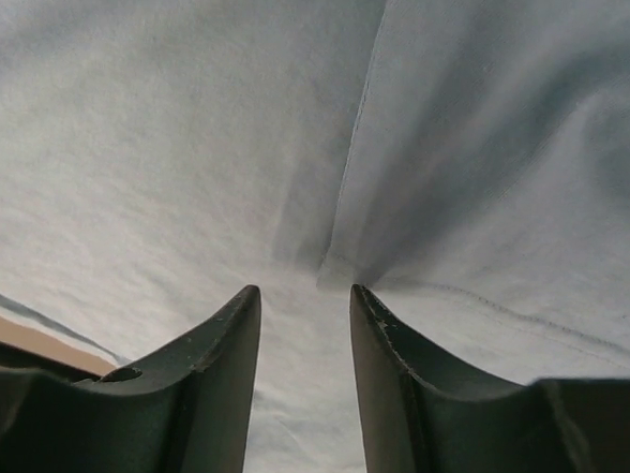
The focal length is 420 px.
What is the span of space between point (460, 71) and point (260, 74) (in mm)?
54

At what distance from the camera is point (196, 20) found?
0.112 metres

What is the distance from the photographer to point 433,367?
3.12 inches

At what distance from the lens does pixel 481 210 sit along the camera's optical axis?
0.437 ft

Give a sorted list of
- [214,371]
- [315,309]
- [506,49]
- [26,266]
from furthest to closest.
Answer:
1. [26,266]
2. [315,309]
3. [506,49]
4. [214,371]

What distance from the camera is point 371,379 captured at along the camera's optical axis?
100mm

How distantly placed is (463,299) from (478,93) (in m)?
0.082

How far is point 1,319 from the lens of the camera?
25.5cm

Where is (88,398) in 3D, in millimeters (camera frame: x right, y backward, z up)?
(-22, -40, -16)

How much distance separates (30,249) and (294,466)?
209 mm

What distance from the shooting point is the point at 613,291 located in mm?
144

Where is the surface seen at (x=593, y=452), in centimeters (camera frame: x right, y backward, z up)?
(2.0, -3.1, -1.6)

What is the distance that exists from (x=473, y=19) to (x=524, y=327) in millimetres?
119

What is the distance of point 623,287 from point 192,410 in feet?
0.483

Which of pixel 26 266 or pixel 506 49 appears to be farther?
pixel 26 266

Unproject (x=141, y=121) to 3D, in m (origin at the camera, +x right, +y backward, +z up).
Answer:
(-0.057, -0.137, 0.038)

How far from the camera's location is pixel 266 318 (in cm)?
19.5

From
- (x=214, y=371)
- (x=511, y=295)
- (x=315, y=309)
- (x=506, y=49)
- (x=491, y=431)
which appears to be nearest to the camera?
(x=491, y=431)

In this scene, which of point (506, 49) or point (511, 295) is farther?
point (511, 295)

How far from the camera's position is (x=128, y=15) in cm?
11.4

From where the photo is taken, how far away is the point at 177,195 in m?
0.156

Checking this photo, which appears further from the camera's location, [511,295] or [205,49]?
[511,295]

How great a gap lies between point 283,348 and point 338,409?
0.199ft
